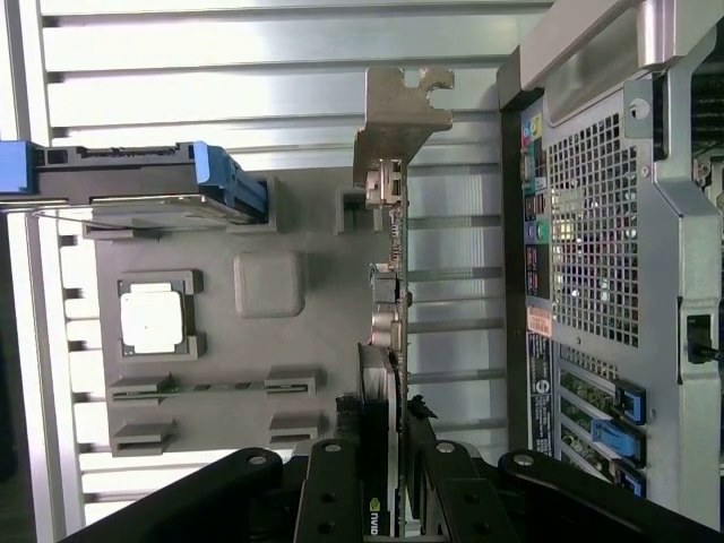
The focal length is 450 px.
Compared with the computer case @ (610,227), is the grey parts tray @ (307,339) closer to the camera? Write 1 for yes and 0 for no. 0
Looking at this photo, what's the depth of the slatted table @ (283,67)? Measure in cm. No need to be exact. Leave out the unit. 33
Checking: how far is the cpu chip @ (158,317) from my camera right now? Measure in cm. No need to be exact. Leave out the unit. 31
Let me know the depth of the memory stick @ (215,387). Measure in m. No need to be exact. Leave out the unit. 0.33
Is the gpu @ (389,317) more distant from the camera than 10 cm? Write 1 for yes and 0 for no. 1
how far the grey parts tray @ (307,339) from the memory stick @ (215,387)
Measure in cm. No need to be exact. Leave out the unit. 8
